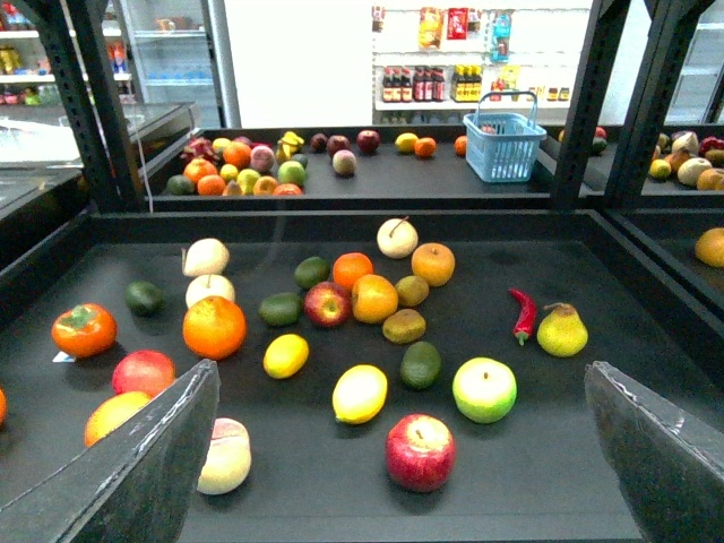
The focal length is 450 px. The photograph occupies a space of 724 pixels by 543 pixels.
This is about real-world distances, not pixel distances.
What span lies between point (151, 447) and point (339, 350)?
66.4cm

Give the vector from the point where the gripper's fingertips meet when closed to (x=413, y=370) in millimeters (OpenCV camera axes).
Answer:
(65, 109, 533)

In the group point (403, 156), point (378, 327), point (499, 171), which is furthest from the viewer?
point (403, 156)

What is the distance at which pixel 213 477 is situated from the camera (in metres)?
0.489

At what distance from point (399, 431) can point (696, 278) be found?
0.635 meters

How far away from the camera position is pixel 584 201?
1.130m

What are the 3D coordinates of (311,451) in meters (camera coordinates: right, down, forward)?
(-0.063, 0.220, 0.565)

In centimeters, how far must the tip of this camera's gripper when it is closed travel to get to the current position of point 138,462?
5.3

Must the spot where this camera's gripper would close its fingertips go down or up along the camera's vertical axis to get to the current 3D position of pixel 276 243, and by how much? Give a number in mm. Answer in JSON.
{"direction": "up", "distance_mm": 101}

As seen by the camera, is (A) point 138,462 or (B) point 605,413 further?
(B) point 605,413

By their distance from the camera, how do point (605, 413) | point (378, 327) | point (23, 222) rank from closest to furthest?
1. point (605, 413)
2. point (378, 327)
3. point (23, 222)

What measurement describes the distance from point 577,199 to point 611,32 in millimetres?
373

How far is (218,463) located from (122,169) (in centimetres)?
82.5

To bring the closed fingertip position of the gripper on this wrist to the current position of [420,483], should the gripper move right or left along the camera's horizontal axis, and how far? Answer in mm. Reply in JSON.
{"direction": "right", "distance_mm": 55}

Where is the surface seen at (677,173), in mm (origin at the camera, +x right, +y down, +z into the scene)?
(1106, -364, 1565)

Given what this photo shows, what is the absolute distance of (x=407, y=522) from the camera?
482mm

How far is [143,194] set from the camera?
1116 mm

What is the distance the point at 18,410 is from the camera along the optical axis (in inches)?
24.76

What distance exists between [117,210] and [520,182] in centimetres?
118.9

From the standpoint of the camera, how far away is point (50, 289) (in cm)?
90.1

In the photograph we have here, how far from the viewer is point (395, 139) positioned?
1934 millimetres

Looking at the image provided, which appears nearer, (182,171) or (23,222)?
(23,222)

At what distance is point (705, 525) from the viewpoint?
0.069 m

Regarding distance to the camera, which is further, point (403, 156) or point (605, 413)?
point (403, 156)

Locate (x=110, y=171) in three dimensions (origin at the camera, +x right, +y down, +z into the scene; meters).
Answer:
(-0.582, -0.245, 1.035)

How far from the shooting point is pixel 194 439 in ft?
0.289

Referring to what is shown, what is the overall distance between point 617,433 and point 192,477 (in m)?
0.084
